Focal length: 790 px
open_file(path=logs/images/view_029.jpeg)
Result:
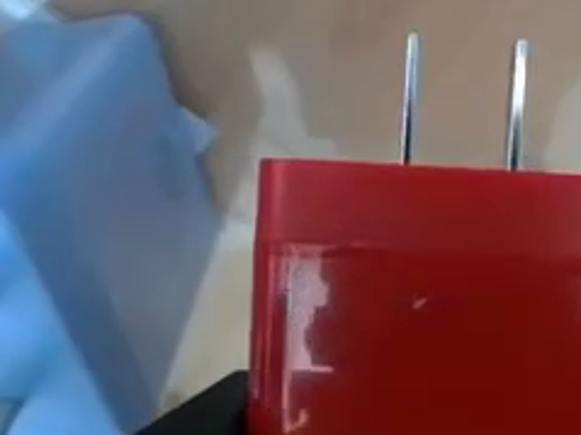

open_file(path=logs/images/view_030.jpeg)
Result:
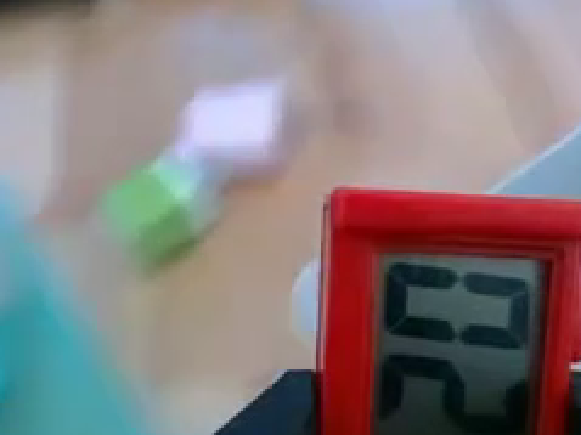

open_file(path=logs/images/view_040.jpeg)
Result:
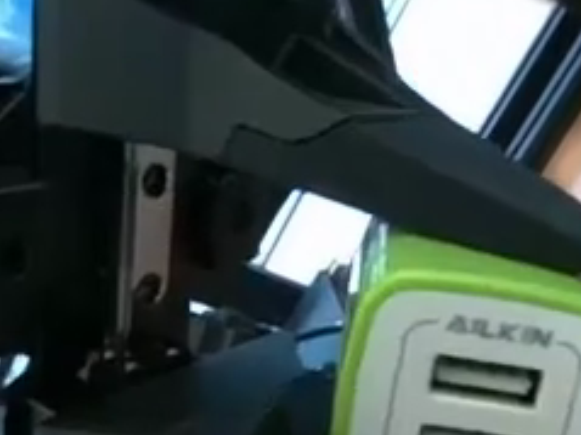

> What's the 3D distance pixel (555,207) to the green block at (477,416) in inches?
1
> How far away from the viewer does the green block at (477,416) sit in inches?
3
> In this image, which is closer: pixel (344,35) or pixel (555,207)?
pixel (555,207)
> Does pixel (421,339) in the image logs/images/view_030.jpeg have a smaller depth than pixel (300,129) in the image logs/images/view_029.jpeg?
Yep
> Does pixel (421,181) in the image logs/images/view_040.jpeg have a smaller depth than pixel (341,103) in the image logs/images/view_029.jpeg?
Yep
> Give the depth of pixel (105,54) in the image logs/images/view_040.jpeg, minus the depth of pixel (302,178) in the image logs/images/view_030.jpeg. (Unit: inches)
-11
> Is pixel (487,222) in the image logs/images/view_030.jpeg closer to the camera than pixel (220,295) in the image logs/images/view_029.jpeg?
Yep
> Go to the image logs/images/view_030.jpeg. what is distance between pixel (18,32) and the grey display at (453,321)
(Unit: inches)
18
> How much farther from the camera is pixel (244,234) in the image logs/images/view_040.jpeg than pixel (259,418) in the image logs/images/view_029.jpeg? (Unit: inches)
3
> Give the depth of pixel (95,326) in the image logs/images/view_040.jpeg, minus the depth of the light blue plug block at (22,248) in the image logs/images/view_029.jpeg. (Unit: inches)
2
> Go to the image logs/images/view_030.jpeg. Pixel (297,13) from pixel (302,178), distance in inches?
5
